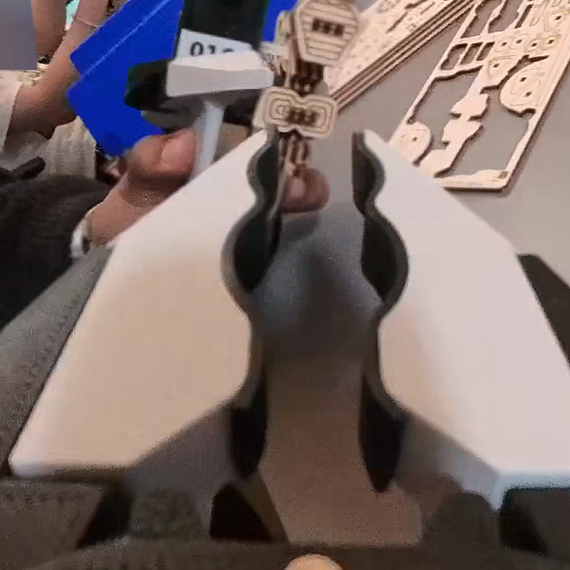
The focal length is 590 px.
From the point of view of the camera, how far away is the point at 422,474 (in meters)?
0.08

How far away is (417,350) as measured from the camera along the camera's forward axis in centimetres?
7.9

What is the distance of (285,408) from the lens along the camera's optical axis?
270 mm

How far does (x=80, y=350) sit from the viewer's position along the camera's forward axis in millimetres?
81

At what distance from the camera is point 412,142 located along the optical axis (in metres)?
0.32

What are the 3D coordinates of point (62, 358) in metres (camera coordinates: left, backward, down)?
(0.028, -0.080, 0.008)

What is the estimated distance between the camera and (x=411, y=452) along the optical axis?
0.07 m

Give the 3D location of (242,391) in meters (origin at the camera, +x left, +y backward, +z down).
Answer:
(0.005, -0.075, 0.012)

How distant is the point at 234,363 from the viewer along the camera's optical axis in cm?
7.8

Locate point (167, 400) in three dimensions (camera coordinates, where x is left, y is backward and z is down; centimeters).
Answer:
(1.4, -7.5, 1.3)

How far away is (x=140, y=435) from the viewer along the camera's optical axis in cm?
7.1

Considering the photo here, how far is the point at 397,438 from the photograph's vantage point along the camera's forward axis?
0.248 ft
